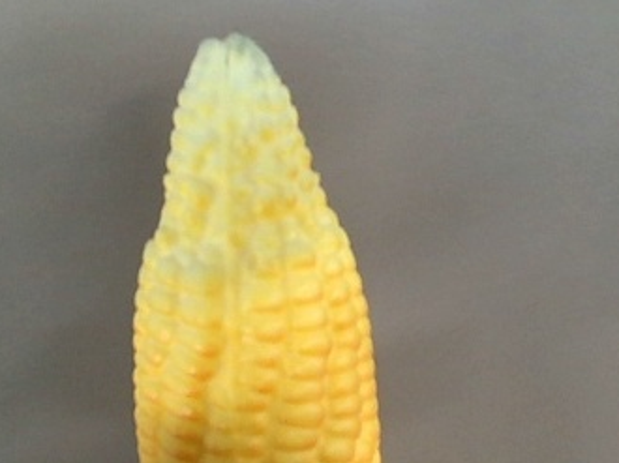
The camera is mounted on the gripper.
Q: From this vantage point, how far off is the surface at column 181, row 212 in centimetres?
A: Approx. 11.8 centimeters
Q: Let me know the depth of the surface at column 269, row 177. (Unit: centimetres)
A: Approx. 11.7 centimeters
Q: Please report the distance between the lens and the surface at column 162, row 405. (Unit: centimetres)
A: Approx. 11.8 centimeters
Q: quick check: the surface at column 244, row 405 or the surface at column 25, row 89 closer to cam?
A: The surface at column 244, row 405
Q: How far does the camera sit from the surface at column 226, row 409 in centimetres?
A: Approx. 11.2 centimeters
